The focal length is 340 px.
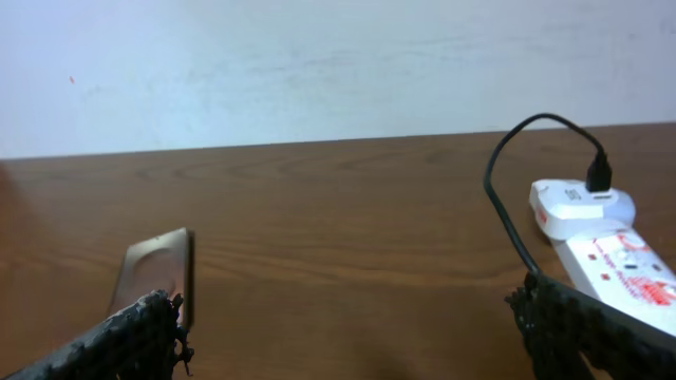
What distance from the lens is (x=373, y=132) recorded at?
2.007 feet

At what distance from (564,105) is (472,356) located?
0.455 meters

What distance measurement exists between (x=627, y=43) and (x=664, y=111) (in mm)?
124

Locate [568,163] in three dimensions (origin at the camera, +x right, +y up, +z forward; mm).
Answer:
(311, 33, 451)

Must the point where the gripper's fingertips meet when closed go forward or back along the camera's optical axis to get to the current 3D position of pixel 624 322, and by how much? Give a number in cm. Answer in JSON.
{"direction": "back", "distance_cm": 3.1}

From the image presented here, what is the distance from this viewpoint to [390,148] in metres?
0.570

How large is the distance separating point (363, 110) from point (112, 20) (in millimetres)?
471

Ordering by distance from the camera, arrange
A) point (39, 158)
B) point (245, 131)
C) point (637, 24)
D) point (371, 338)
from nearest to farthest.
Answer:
point (371, 338)
point (637, 24)
point (245, 131)
point (39, 158)

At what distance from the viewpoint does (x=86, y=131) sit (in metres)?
0.743

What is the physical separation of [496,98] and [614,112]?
0.173 metres

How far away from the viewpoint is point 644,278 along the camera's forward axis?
253mm

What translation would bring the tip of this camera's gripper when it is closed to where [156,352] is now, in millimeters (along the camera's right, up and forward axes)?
(-43, -5, -12)

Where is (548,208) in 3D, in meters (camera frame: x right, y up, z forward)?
(0.190, -0.018, 0.302)

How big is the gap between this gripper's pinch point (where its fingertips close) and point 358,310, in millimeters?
218

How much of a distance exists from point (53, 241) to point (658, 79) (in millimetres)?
892

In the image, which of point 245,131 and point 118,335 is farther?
point 245,131

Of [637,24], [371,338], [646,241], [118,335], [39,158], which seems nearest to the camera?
[118,335]

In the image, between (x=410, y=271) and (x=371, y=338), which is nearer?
(x=371, y=338)

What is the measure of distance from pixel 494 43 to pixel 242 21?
0.396 meters

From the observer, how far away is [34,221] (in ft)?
1.761

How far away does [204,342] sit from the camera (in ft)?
0.969

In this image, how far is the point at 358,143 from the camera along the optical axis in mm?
606

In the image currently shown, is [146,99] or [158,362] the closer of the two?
[158,362]

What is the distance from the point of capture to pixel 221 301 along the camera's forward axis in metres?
0.333

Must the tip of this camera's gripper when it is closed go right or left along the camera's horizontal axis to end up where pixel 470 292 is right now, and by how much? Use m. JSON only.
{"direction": "right", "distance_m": 0.119}

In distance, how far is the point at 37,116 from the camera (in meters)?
0.748

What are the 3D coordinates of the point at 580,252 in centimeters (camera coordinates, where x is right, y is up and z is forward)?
(20.7, -5.4, 28.6)
